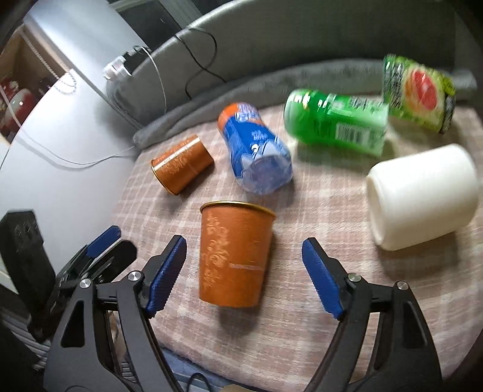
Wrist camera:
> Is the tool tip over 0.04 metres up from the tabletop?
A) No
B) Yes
B
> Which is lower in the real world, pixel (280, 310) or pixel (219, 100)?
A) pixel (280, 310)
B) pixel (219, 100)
A
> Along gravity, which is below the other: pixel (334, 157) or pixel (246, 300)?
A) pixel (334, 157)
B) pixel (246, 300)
A
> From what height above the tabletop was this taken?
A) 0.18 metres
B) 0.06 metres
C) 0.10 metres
A
